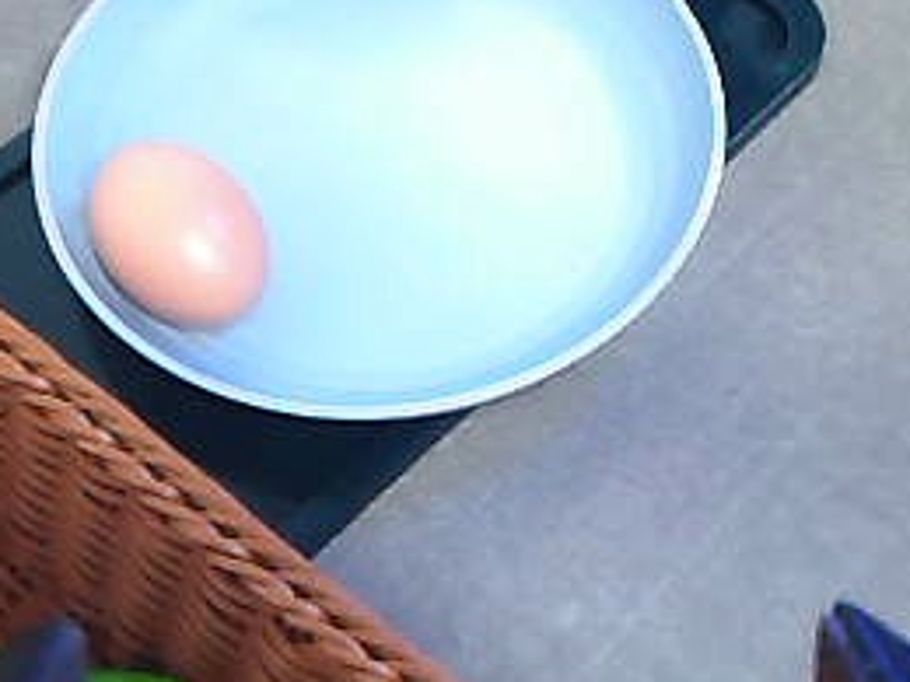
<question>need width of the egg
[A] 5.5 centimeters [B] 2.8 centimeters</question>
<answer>A</answer>
